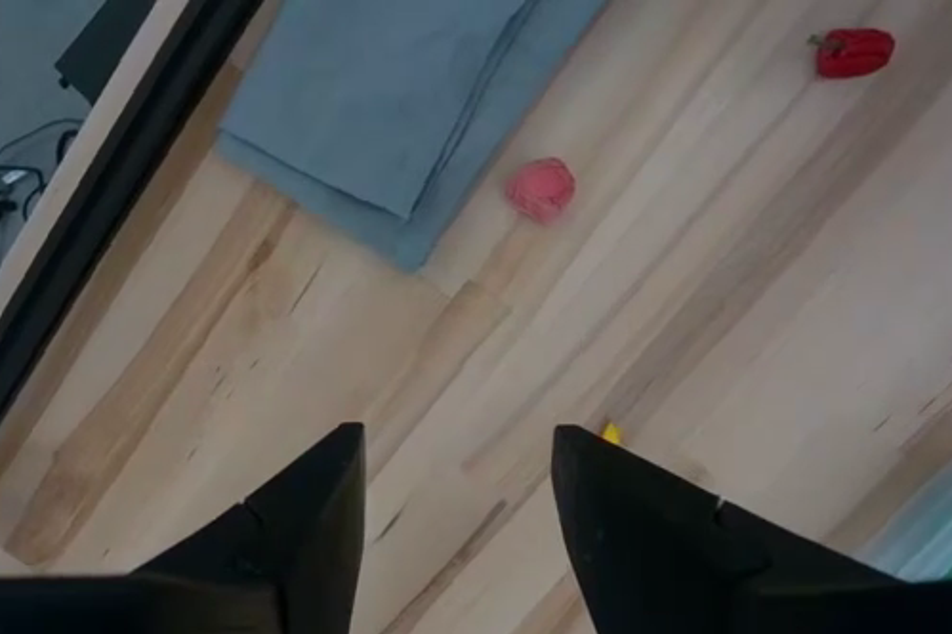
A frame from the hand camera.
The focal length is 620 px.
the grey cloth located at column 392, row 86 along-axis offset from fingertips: 8.0in
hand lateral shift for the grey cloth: 0.6in to the left
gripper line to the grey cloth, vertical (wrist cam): 2.8in up
